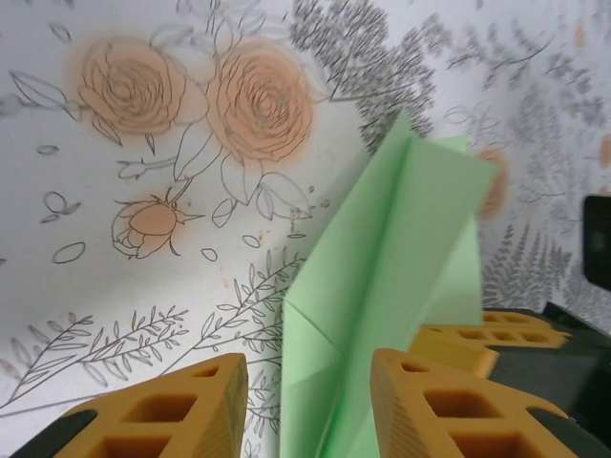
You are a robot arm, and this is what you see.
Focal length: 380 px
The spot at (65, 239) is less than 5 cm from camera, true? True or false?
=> false
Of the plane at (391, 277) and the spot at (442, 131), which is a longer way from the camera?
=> the spot at (442, 131)
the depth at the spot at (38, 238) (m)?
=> 0.098 m
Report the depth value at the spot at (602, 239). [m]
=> 0.164 m
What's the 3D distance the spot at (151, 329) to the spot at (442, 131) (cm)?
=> 15.6 cm
